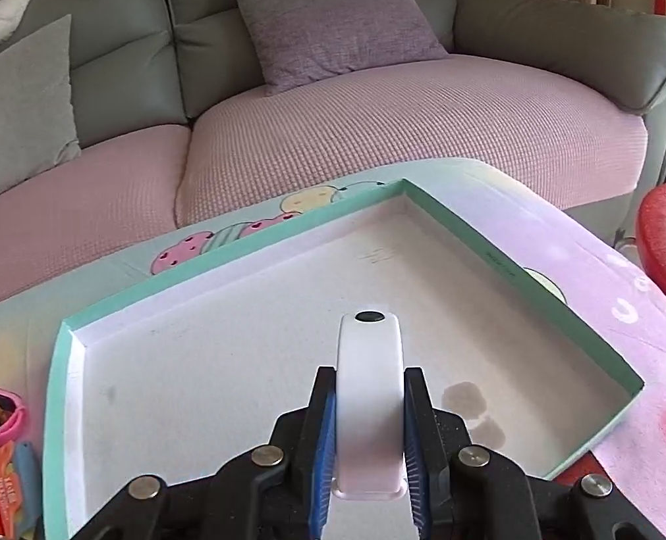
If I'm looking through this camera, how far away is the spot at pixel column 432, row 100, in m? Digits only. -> 0.552
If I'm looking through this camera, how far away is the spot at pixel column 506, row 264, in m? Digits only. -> 0.225
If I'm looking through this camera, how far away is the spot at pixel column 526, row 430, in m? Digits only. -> 0.169
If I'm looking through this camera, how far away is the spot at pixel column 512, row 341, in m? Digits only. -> 0.210
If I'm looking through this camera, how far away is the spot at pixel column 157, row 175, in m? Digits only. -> 0.576
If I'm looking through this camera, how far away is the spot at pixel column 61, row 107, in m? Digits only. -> 0.680
